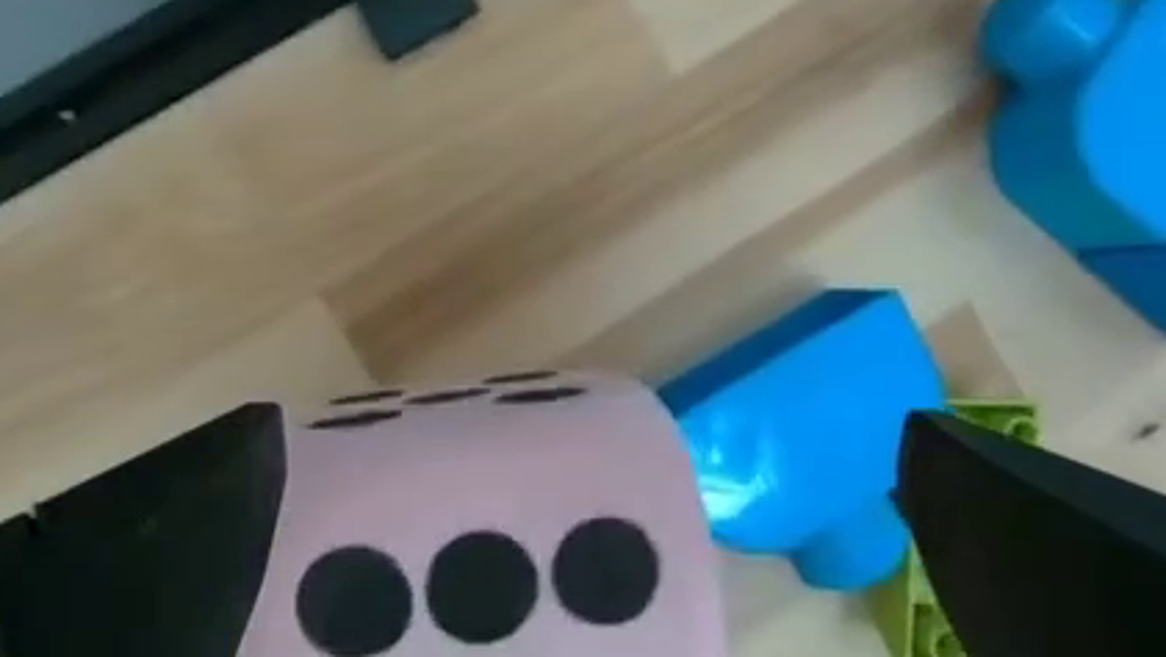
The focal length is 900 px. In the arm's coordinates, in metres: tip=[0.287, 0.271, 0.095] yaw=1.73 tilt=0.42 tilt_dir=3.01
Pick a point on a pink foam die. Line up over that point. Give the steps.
Pink foam die: at (499, 577)
Spot straight below the gripper: (551, 413)
Offset right in the image ≈ -0.009 m
Offset up in the image ≈ -0.024 m
Image right, in the arm's axes = (cos(yaw), sin(yaw)) = (cos(1.73), sin(1.73)) = (-0.159, 0.987)
Image up, in the arm's axes = (-sin(yaw), cos(yaw)) = (-0.987, -0.159)
Move = offset right * image right + offset up * image up = -0.009 * (-0.159, 0.987) + (-0.024) * (-0.987, -0.159) = (0.025, -0.005) m
Goal = tip + move = (0.287, 0.271) + (0.025, -0.005) = (0.312, 0.266) m
Length of the move = sqrt(0.025^2 + (-0.005)^2) = 0.025 m
Lined up to begin with (within 0.02 m)? 0.025 >= 0.02, so no
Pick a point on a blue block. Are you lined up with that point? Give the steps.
Blue block: at (804, 439)
Spot straight below the gripper: (551, 413)
Offset right in the image ≈ 0.062 m
Offset up in the image ≈ -0.010 m
Image right, in the arm's axes = (cos(yaw), sin(yaw)) = (cos(1.73), sin(1.73)) = (-0.159, 0.987)
Image up, in the arm's axes = (-sin(yaw), cos(yaw)) = (-0.987, -0.159)
Move = offset right * image right + offset up * image up = 0.062 * (-0.159, 0.987) + (-0.010) * (-0.987, -0.159) = (0.000, 0.063) m
Goal = tip + move = (0.287, 0.271) + (0.000, 0.063) = (0.287, 0.334) m
Length of the move = sqrt(0.000^2 + 0.063^2) = 0.063 m
Lined up (within 0.02 m)? 0.063 >= 0.02, so no
